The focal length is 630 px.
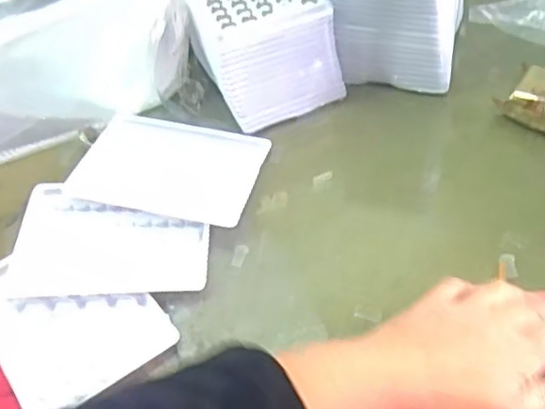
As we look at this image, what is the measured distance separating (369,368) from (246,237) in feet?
0.608

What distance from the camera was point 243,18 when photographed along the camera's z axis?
45.9 cm

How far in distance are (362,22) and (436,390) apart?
0.993 feet

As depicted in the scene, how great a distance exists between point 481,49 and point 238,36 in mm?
224

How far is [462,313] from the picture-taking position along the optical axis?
33.6 centimetres

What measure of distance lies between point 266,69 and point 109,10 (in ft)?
0.704

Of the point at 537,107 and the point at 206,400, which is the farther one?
the point at 537,107

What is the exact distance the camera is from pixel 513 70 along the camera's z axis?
0.513 metres

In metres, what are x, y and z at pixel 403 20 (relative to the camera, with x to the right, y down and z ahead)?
(0.100, -0.140, 0.471)

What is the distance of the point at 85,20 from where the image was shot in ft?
2.002

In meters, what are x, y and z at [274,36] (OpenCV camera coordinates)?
(0.002, -0.123, 0.460)

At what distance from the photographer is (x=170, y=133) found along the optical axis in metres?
0.491

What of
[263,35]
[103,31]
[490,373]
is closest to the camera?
[490,373]

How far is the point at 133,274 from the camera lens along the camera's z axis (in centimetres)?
42.9

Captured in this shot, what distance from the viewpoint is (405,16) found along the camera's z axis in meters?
0.468

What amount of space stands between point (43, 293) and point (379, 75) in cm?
30.3

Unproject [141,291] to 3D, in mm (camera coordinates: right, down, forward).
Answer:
(-86, 57, 423)

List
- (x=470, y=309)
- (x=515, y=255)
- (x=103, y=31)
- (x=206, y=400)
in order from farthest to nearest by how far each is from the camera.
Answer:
(x=103, y=31) → (x=515, y=255) → (x=470, y=309) → (x=206, y=400)

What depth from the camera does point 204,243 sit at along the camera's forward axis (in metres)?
0.438

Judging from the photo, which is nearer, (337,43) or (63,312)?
(63,312)

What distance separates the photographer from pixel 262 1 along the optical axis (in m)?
0.470

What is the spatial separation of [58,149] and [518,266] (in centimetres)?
36.4

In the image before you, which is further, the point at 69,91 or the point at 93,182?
the point at 69,91
